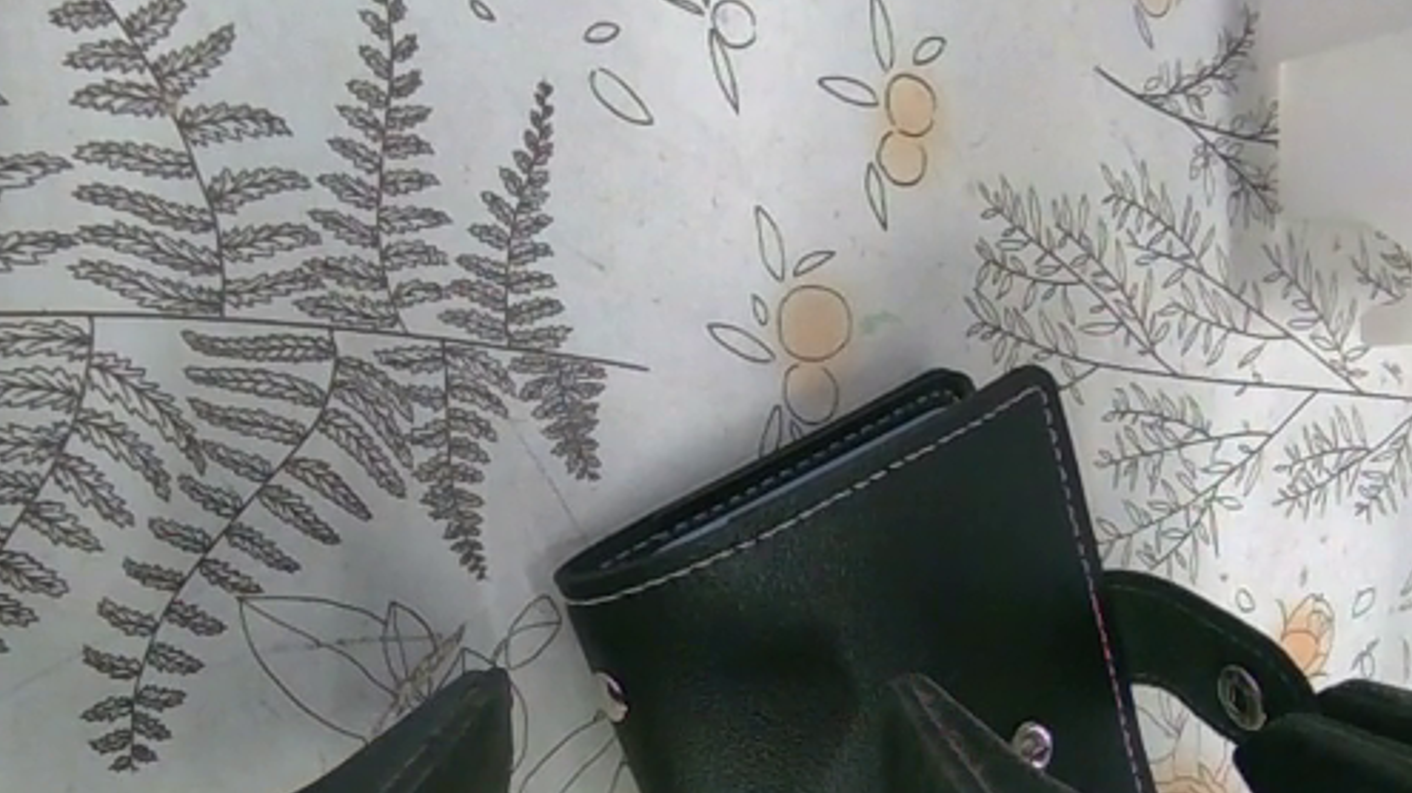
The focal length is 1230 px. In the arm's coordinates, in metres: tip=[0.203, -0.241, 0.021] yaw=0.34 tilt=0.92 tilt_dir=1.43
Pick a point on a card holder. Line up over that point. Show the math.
Card holder: pixel (842, 674)
Going straight down, the gripper lands at: (690, 695)
Gap right in the image ~ 0.021 m
Gap up in the image ~ 0.001 m
Image right, in the arm's axes = (cos(yaw), sin(yaw)) = (cos(0.34), sin(0.34)) = (0.943, 0.333)
Image up, in the arm's axes = (-sin(yaw), cos(yaw)) = (-0.333, 0.943)
Move = gap right * image right + gap up * image up = 0.021 * (0.943, 0.333) + 0.001 * (-0.333, 0.943) = (0.019, 0.008) m
New position = tip + move = (0.203, -0.241) + (0.019, 0.008) = (0.222, -0.233) m
Distance to move = sqrt(0.019**2 + 0.008**2) = 0.021 m
Already lined up (within 0.02 m)? 0.021 >= 0.02, so no
